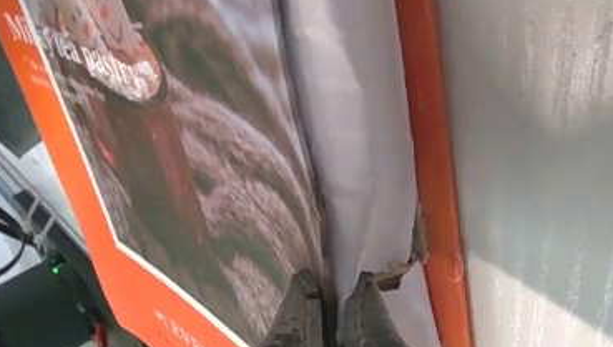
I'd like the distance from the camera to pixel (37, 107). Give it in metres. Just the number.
0.253
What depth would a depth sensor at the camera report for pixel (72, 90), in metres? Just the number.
0.218
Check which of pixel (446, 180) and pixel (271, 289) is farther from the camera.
pixel (271, 289)
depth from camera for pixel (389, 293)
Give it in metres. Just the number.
0.141
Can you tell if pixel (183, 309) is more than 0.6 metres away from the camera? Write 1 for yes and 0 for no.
0
